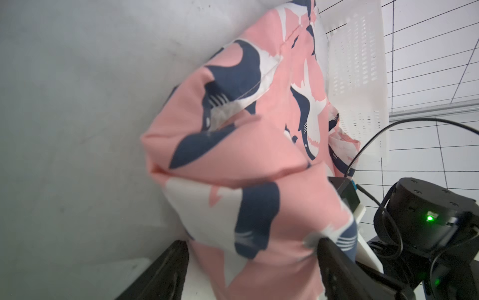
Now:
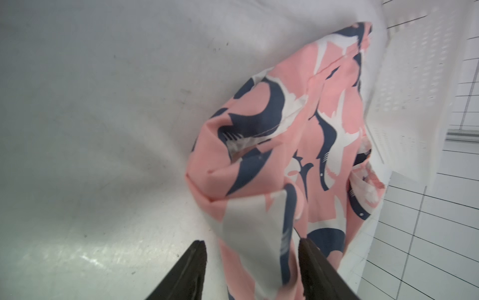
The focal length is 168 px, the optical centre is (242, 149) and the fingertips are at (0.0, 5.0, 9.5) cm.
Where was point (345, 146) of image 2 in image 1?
[318, 113]
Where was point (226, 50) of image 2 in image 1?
[209, 12]
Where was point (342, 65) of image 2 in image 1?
[300, 34]
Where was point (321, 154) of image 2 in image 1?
[301, 126]
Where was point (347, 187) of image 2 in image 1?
[330, 151]
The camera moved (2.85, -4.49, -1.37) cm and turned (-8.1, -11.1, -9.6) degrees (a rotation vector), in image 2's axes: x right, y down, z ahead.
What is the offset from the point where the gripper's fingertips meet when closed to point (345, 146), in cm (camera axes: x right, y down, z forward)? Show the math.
Same point in image 1: (318, 113)
Lens distortion: small, but non-square pixels can throw off triangulation
Estimated depth ≈ 23.2 cm
Right of the camera = (x − centre x) × depth / focal length = (345 − 242) × 23.2 / 168 = 14.2 cm
Down from the camera = (y − centre y) × depth / focal length = (146 − 149) × 23.2 / 168 = -0.4 cm
From the fingertips = (right, down, depth) − fingertips = (14.2, -0.4, 23.2) − (0.0, 5.0, 9.5) = (14.2, -5.4, 13.7) cm
Would closing now pinch that exact spot? no
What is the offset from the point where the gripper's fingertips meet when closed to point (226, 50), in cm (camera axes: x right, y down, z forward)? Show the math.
Same point in image 1: (209, 12)
Lens distortion: small
With the camera's turn undone = (209, 12) rotated by (8.1, 11.1, 9.6) degrees = (268, -33)
Disparity in y = -33 − 50 = -83 px
Pixels from centre = -33 − 149 = -182 px
Depth = (focal length × move down − pixels from centre × move ahead) / disparity = (168 × (-4.49) − (-182) × (-1.37)) / (-83) = (-754.32 − 249.34) / (-83) = -1003.66 / (-83) = 12.1 cm
Right of the camera ≈ -1.1 cm
Down from the camera ≈ -6.7 cm
From the fingertips = (right, down, depth) − fingertips = (-1.1, -6.7, 12.1) − (0.0, 5.0, 9.5) = (-1.1, -11.7, 2.6) cm
Would closing now pinch that exact spot? no
